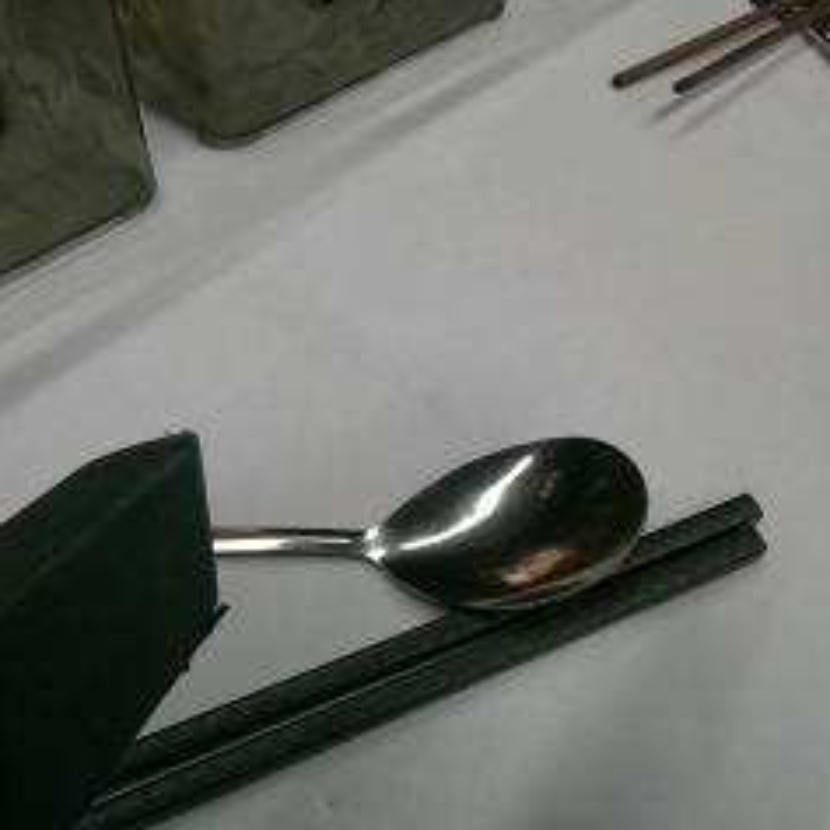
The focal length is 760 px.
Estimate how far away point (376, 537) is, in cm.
14.8
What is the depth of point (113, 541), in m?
0.07
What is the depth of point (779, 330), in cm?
20.9
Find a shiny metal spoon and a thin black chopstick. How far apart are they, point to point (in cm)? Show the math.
Shiny metal spoon: at (516, 530), depth: about 14.3 cm
Thin black chopstick: at (208, 754), depth: about 12.0 cm
Difference across the image: about 5.9 cm
Depth difference = 14.3 - 12.0 = 2.3 cm
Straight-line distance = sqrt(difference across the image^2 + depth difference^2) = sqrt(5.9^2 + 2.3^2) = 6.3 cm
